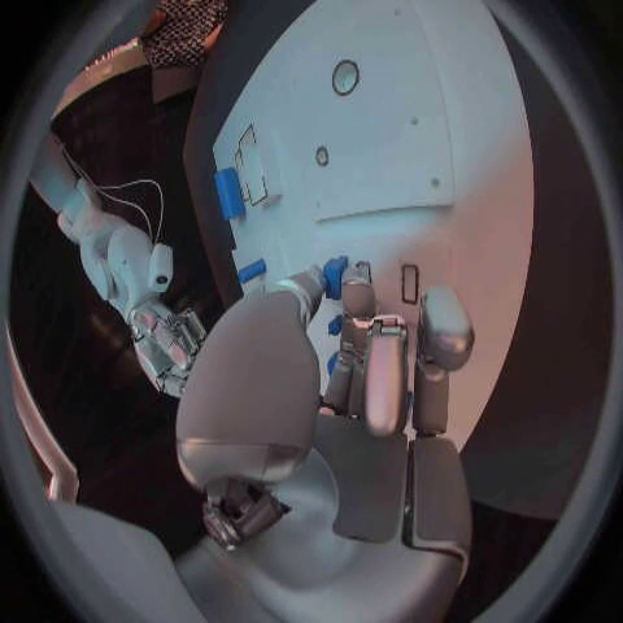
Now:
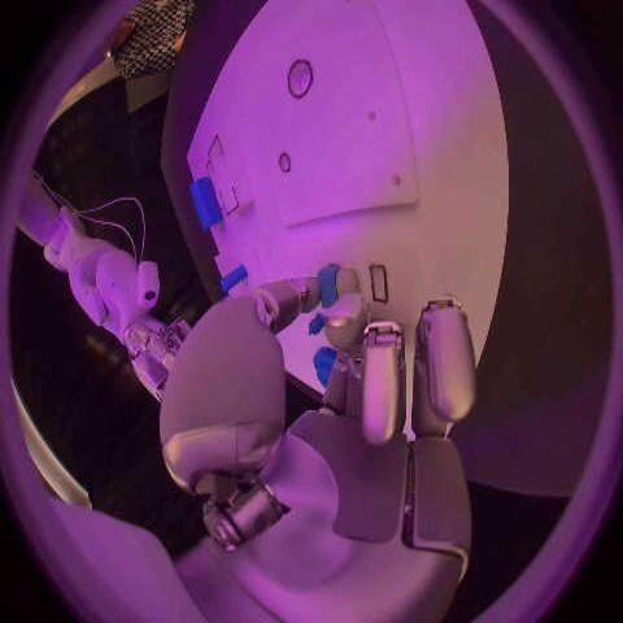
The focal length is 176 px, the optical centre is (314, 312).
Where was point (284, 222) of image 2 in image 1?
[315, 216]
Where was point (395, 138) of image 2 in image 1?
[434, 144]
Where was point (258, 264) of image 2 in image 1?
[279, 259]
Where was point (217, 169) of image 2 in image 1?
[246, 159]
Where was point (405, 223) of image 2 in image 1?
[440, 226]
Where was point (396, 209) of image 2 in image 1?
[432, 211]
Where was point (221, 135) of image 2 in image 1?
[255, 125]
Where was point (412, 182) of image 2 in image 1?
[449, 186]
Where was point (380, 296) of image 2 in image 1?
[410, 297]
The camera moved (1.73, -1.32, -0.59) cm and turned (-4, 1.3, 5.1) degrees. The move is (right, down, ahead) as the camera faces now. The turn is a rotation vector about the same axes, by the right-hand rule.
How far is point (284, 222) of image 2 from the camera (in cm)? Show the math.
Same point in image 1: (315, 216)
Lens distortion: too large to triangulate
Depth ≈ 14.3 cm
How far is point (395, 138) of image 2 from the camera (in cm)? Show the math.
Same point in image 1: (434, 144)
Lens distortion: too large to triangulate
Depth ≈ 7.0 cm
